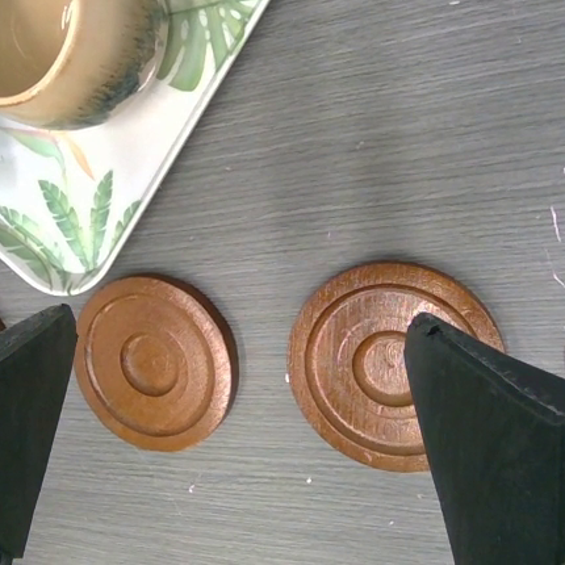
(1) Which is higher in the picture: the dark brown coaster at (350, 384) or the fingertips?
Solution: In the picture, the fingertips appear higher than the dark brown coaster at (350, 384).
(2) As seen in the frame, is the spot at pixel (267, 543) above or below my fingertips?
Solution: In the frame, the spot at pixel (267, 543) is below the fingertips.
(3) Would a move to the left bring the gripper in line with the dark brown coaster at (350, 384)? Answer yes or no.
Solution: no
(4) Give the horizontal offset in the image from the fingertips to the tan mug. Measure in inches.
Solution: It's 3.9 inches to the left.
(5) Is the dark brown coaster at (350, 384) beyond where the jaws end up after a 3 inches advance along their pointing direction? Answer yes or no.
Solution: no
